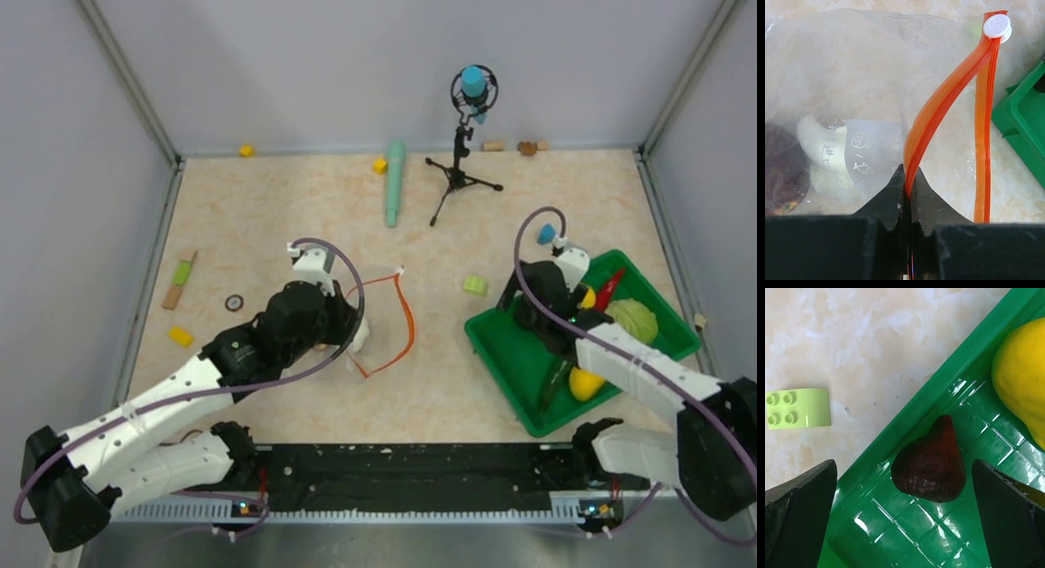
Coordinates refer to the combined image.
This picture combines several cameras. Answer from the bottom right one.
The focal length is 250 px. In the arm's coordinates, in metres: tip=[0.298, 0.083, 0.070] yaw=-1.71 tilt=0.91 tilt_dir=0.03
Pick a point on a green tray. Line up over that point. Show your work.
Green tray: pixel (908, 521)
Where the gripper would land: (904, 464)
Offset right in the picture ≈ -0.010 m
Offset up in the picture ≈ -0.053 m
Picture right, in the arm's axes = (cos(yaw), sin(yaw)) = (cos(-1.71), sin(-1.71)) = (-0.139, -0.990)
Picture up, in the arm's axes = (-sin(yaw), cos(yaw)) = (0.990, -0.139)
Move = offset right * picture right + offset up * picture up = -0.010 * (-0.139, -0.990) + (-0.053) * (0.990, -0.139) = (-0.051, 0.017) m
New position = tip + move = (0.298, 0.083) + (-0.051, 0.017) = (0.247, 0.100) m
Length of the move = sqrt((-0.051)^2 + 0.017^2) = 0.054 m
Lined up before moving (within 0.02 m)? 0.054 >= 0.02, so no
